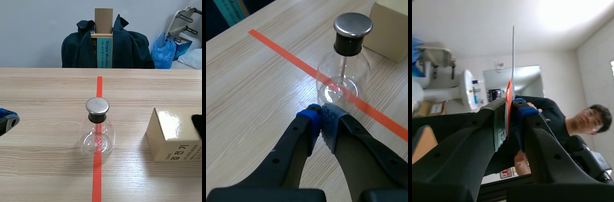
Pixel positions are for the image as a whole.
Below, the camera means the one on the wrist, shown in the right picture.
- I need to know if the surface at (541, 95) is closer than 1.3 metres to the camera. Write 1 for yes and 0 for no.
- 0
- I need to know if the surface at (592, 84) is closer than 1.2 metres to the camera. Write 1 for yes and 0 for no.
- 0
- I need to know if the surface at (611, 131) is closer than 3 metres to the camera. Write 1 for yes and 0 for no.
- 1
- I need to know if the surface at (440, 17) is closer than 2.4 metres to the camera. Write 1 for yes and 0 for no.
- 1
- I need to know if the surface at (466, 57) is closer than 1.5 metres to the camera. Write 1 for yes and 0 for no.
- 0
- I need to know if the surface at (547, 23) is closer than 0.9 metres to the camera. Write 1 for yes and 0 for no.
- 0
